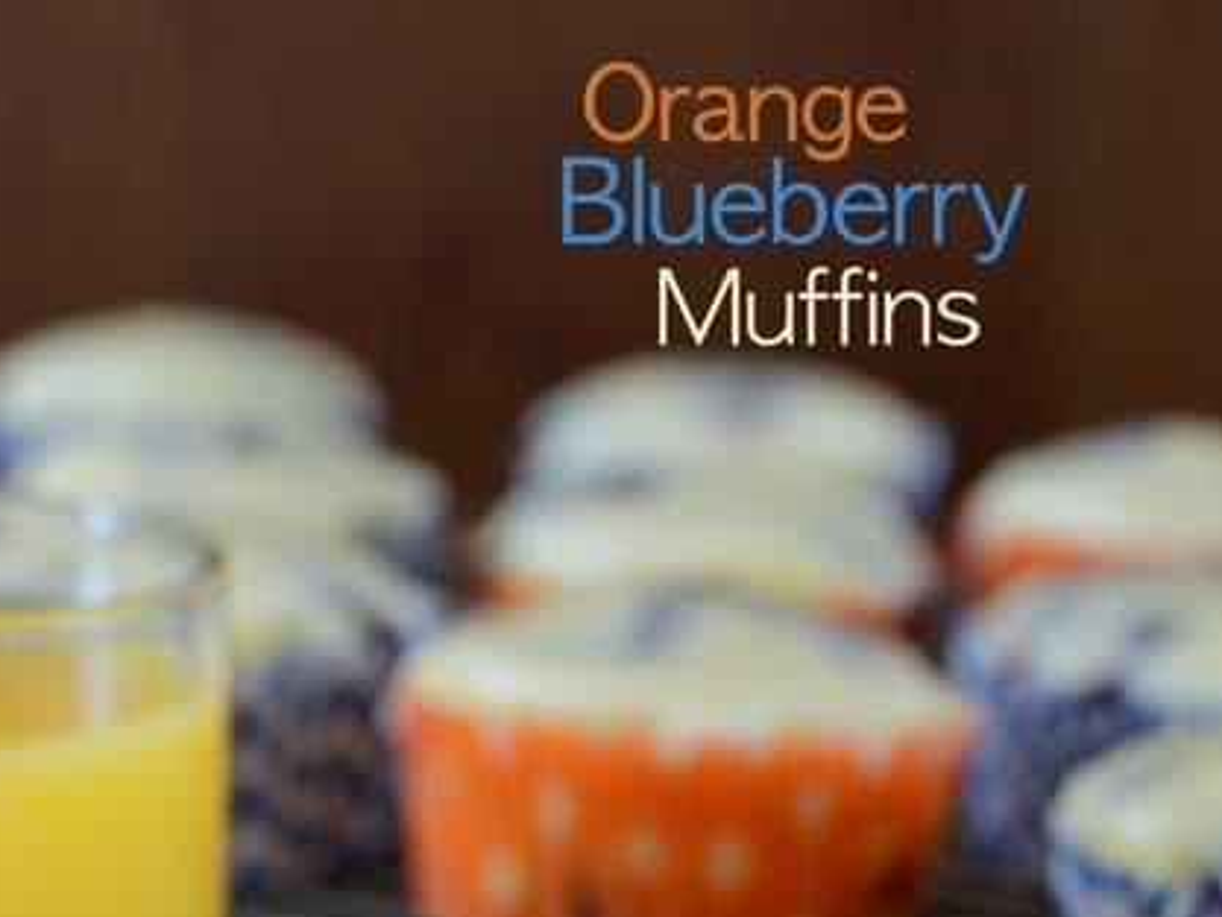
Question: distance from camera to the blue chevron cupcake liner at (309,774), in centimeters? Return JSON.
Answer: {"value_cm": 71.0}

